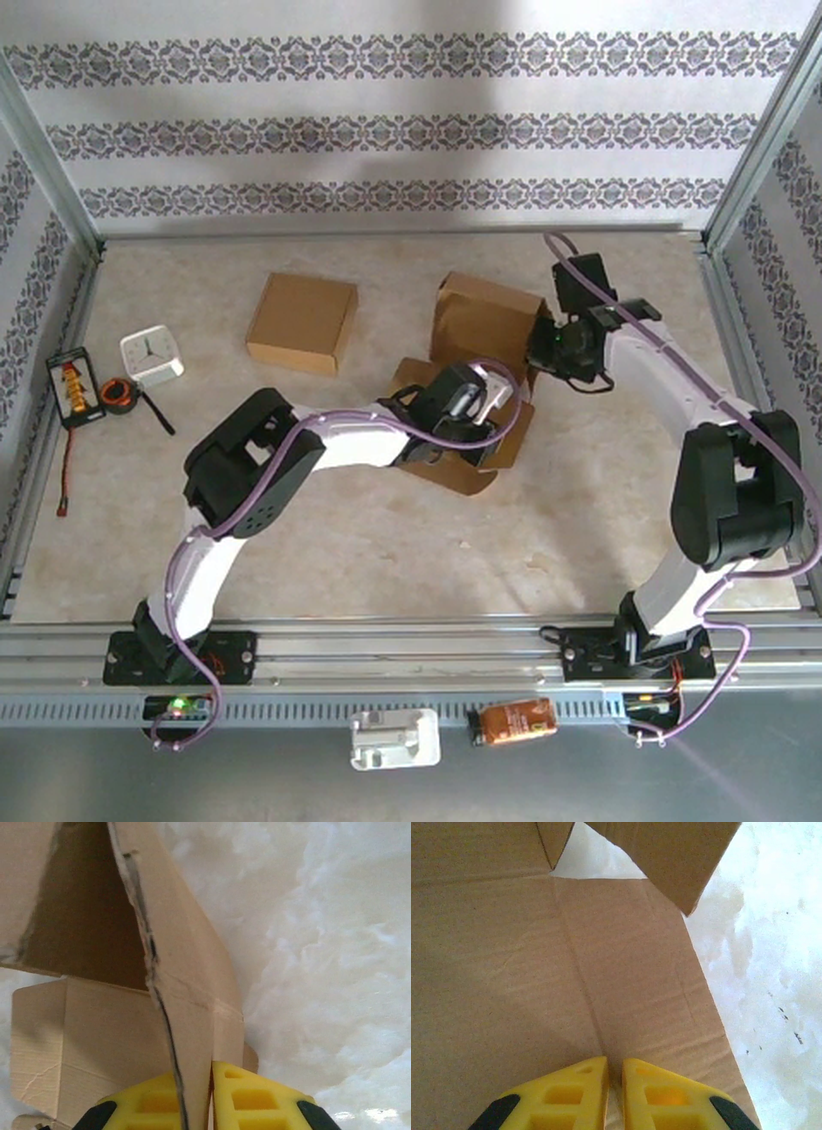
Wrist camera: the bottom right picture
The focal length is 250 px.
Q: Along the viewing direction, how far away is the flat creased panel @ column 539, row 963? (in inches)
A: 4.0 in
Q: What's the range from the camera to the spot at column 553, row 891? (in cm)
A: 11.1 cm
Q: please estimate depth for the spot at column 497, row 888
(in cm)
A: 10.4 cm
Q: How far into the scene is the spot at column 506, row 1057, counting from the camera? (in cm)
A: 8.9 cm
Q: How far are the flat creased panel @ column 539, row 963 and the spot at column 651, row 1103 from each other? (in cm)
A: 6.5 cm
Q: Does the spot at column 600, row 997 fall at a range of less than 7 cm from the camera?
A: no
